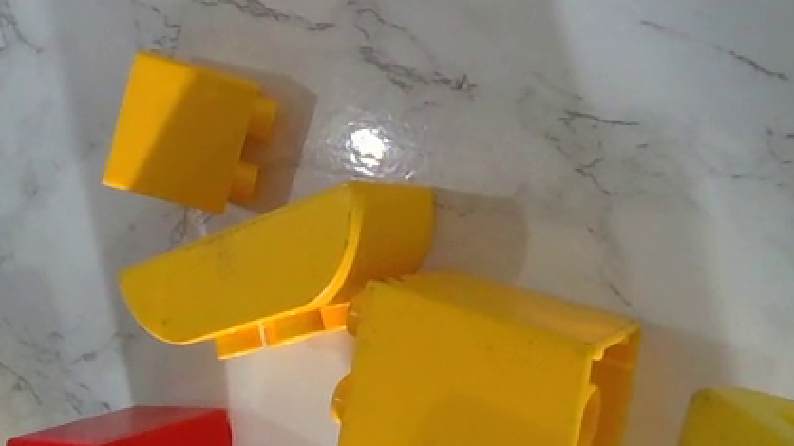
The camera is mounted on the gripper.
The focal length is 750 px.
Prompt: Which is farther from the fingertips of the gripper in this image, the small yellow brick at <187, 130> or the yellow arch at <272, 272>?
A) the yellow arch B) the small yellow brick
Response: B

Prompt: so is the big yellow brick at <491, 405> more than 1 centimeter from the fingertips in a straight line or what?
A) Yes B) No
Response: A

